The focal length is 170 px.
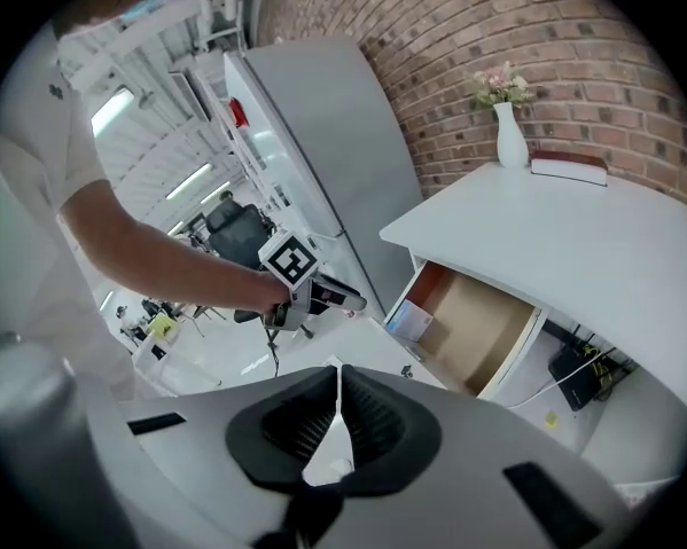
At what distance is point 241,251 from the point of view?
4.540 feet

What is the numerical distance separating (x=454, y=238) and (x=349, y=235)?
542mm

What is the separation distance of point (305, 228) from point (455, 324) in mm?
1073

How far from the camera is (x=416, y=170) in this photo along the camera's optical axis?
2.913 feet

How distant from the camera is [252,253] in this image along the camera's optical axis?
4.625 feet

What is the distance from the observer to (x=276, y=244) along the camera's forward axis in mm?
231

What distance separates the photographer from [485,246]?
9.56 inches

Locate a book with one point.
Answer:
(569, 166)

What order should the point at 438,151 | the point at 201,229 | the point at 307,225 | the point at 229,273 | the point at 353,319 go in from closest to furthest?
1. the point at 229,273
2. the point at 438,151
3. the point at 307,225
4. the point at 353,319
5. the point at 201,229

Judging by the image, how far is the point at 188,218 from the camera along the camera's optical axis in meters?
4.326

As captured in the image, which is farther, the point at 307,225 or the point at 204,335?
the point at 204,335

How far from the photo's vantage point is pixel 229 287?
0.223 metres

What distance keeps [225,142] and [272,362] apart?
15.509 ft

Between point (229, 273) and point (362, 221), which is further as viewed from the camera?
point (362, 221)

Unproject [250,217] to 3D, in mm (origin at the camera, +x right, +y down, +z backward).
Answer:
(-794, -498, -1337)

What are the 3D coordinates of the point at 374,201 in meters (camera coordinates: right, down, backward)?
(0.149, -0.350, -0.786)

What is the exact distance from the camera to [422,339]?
0.468m

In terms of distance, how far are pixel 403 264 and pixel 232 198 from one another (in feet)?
4.859

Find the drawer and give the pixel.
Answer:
(477, 330)
